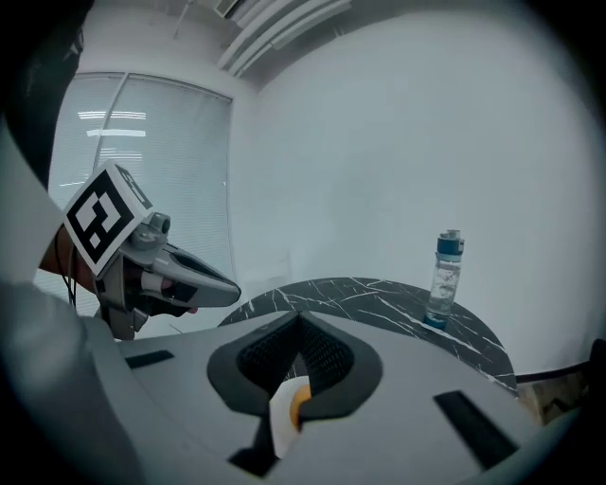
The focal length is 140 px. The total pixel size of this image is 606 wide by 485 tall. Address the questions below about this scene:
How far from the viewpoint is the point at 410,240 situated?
0.609 meters

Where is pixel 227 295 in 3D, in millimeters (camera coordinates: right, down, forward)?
(-81, 59, 139)

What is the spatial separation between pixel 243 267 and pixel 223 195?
0.693 m

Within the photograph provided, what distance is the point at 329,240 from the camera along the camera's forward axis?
0.872 metres

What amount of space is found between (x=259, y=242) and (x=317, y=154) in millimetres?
804

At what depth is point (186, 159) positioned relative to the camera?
0.884 metres

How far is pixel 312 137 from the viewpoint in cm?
84.6

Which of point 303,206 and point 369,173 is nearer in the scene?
point 369,173

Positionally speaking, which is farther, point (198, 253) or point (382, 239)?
point (198, 253)

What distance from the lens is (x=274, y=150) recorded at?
40.03 inches

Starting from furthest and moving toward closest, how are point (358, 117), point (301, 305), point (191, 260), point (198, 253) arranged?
point (198, 253)
point (358, 117)
point (301, 305)
point (191, 260)

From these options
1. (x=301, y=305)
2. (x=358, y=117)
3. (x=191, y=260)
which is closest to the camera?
(x=191, y=260)

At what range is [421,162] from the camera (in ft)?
1.711

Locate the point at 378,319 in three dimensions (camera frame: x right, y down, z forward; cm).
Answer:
(22.8, 23.8, 37.1)

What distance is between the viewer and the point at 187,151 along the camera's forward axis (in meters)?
0.880

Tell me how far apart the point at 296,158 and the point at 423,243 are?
93.6 centimetres

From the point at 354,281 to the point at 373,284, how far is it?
0.093 metres

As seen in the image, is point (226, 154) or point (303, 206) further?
point (226, 154)

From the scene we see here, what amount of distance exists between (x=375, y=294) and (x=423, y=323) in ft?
0.740

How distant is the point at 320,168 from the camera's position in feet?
2.783

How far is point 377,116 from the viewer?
59.9cm

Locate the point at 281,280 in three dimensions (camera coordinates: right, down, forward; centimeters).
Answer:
(-16.8, 31.8, 110.8)

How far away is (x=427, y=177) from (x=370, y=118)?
0.458 metres
